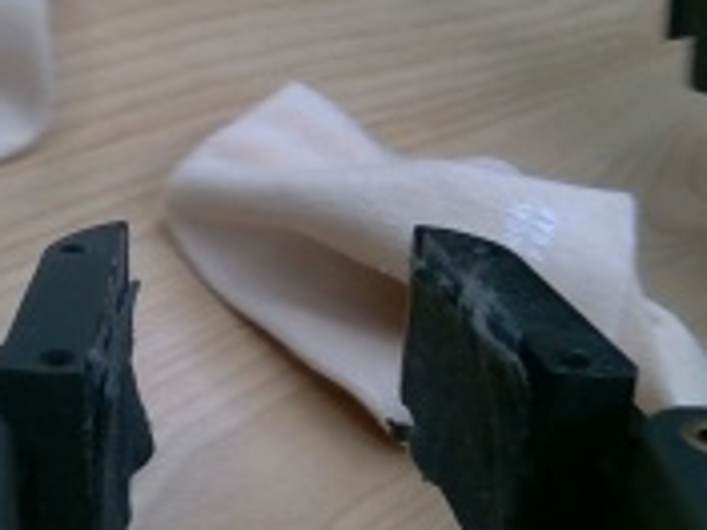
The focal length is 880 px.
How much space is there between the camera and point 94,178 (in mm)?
167

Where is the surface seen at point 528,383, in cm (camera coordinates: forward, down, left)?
(7.8, 1.0, -1.4)

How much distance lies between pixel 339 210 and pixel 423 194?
0.048ft

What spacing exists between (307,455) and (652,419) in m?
0.09

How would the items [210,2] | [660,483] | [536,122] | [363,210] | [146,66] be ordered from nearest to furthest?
[660,483] < [363,210] < [146,66] < [210,2] < [536,122]

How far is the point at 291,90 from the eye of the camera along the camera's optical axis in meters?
0.18

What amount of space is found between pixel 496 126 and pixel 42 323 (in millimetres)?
185

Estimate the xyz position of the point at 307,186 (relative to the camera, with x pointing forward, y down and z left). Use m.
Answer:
(0.155, -0.014, 0.009)

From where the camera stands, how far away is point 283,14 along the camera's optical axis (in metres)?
0.24

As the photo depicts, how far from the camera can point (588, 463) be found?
0.259 ft

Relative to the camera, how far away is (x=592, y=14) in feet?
1.05

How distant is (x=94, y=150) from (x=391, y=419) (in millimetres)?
79

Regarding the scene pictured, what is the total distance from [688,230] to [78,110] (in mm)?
165

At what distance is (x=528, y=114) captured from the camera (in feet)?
0.84

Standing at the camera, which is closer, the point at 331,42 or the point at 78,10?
the point at 78,10

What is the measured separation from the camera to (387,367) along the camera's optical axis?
6.23 inches

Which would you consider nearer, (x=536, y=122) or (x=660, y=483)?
(x=660, y=483)

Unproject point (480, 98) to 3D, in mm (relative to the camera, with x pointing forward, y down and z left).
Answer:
(251, -46, -33)

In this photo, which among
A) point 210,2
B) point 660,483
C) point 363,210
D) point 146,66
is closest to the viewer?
point 660,483

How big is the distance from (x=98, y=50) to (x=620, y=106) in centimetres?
16.4

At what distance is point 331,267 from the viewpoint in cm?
16.3

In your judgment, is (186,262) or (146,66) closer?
(186,262)

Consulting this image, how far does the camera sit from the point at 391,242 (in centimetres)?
14.5
